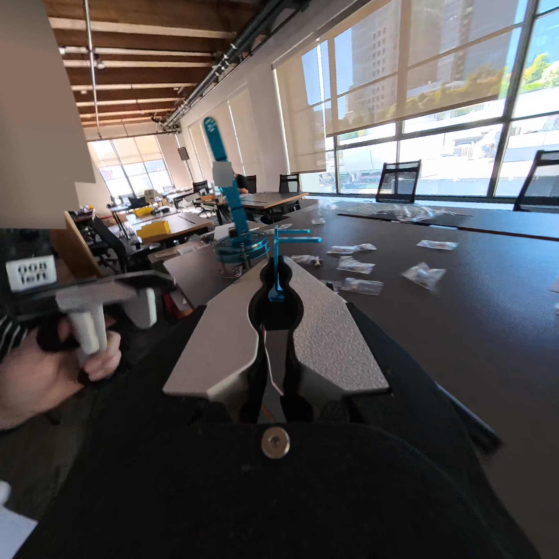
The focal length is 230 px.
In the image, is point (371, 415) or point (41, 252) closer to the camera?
point (371, 415)

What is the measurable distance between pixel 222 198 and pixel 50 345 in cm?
450.1

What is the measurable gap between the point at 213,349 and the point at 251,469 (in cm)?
3.7

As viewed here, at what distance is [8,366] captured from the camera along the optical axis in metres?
0.20

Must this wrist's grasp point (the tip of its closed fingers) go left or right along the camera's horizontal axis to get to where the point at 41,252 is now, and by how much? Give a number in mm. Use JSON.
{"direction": "left", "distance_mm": 247}

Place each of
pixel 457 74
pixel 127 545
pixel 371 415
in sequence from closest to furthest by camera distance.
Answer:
pixel 127 545 → pixel 371 415 → pixel 457 74

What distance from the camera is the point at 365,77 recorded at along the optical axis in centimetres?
346.4

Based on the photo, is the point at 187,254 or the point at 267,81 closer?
the point at 187,254

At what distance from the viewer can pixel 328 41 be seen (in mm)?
3607

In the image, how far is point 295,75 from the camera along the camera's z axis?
425.2cm

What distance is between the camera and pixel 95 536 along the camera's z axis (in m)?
0.04

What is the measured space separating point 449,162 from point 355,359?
410.6 centimetres

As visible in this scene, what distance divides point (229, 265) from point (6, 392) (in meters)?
0.41

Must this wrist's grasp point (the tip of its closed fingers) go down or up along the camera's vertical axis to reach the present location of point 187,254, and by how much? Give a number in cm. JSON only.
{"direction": "up", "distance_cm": 6.4}

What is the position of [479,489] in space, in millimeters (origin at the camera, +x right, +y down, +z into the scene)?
(40, 42, 47)

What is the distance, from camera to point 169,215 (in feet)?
11.54

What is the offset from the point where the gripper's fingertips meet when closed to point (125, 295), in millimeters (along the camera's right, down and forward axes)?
(-119, 26, 31)

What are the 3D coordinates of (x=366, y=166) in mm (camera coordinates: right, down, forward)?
(1516, -1962, 4090)

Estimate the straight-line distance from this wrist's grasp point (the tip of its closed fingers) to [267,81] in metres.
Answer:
6.03

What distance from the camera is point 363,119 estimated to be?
146.91 inches

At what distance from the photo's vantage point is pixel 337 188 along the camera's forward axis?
474.2 cm

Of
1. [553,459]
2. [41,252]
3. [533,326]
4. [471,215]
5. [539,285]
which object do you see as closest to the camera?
[553,459]

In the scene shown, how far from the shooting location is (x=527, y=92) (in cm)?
236.4

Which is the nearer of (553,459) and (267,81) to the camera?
(553,459)

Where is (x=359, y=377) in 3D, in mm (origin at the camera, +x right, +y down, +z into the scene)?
(23, 28, 68)

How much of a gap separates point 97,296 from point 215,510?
0.643ft

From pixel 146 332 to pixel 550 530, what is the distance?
99.30 inches
